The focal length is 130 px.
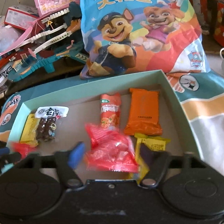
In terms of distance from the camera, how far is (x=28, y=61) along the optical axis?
48.5 centimetres

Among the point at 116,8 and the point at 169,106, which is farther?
the point at 116,8

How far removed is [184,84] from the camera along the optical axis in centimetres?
30.1

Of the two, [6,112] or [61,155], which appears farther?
[6,112]

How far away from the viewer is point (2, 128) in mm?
355

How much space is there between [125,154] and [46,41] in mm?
589

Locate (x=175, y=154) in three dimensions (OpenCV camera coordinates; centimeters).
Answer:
(11.3, 7.5, 20.0)

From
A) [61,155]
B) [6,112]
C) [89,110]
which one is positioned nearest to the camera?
[61,155]

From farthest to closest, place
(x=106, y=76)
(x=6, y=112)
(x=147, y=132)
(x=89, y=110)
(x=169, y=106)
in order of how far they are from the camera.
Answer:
(x=6, y=112) → (x=106, y=76) → (x=89, y=110) → (x=169, y=106) → (x=147, y=132)

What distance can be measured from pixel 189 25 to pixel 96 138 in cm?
39.2

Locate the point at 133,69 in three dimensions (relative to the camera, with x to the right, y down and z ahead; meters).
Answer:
(0.055, -0.111, 0.322)

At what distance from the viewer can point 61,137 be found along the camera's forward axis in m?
0.275

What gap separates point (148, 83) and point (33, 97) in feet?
1.274

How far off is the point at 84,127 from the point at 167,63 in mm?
258

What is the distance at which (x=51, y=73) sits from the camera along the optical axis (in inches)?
18.42

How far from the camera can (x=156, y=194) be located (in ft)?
0.153

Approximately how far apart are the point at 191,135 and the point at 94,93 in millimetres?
231

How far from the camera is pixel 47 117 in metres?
0.285

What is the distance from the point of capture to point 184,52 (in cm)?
26.6

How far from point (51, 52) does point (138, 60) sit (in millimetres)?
468

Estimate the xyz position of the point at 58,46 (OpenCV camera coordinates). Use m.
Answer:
(-0.266, -0.330, 0.544)

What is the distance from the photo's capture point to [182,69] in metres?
0.290

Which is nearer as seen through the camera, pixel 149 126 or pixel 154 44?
pixel 149 126
